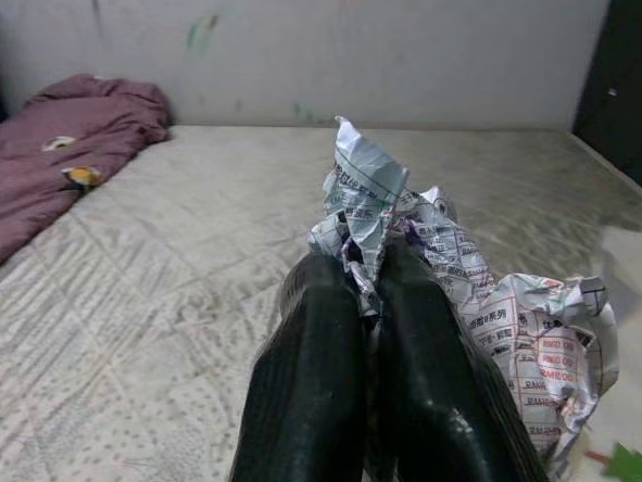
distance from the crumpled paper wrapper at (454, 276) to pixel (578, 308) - 1.0 inches
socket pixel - not found
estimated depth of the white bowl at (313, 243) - not found
